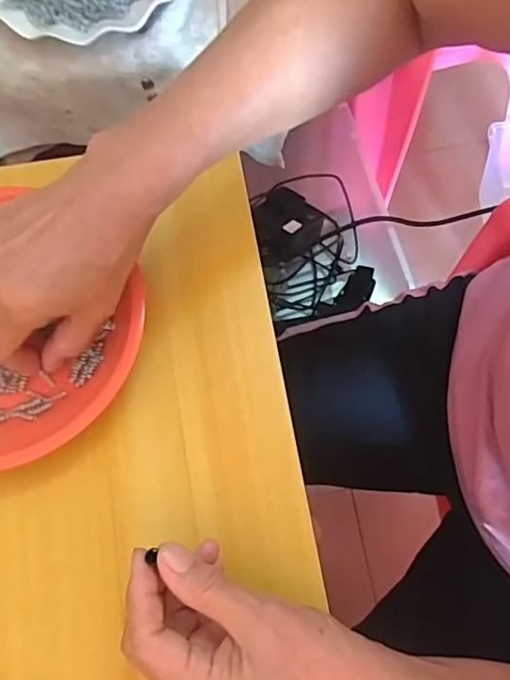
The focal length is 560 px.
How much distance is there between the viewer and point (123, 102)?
55.8 centimetres

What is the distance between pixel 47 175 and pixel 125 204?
157mm

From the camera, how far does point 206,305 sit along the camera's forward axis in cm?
40.6

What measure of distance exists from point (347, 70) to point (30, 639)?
38.4 cm

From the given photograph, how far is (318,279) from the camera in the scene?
755mm

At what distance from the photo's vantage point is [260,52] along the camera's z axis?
1.064 ft

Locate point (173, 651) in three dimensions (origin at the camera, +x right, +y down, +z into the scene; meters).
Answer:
(-0.037, 0.149, 0.259)

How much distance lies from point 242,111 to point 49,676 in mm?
342

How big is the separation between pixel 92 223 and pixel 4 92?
0.302 meters

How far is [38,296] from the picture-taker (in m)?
0.316

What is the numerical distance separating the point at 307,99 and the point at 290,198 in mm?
382

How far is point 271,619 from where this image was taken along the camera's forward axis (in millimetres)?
267

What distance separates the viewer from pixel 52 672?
319 mm

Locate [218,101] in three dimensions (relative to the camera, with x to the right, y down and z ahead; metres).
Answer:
(-0.017, -0.129, 0.322)

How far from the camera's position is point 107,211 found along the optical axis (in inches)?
12.57

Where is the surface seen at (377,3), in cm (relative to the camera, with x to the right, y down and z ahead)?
(6.9, -18.0, 31.1)

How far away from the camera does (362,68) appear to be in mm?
343
